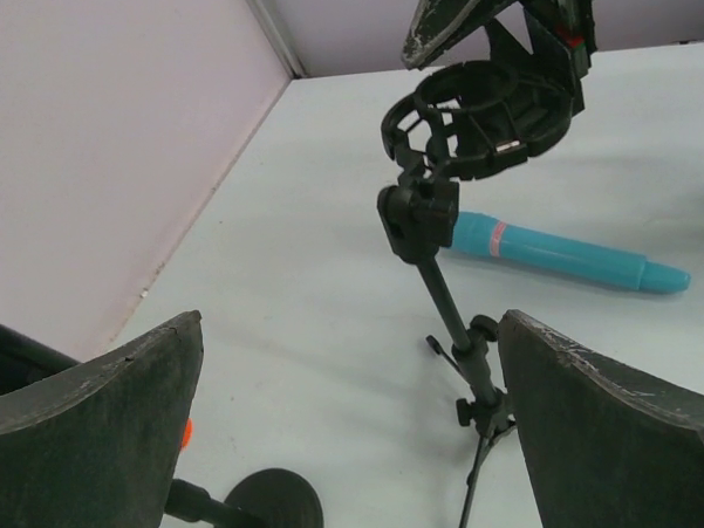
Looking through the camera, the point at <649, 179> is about 52.2 cm away.
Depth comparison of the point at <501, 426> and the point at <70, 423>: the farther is the point at <501, 426>.
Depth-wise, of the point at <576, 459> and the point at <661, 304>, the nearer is the point at <576, 459>.
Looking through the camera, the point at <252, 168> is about 82.8 cm away.
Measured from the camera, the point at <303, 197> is 73.0 cm away.
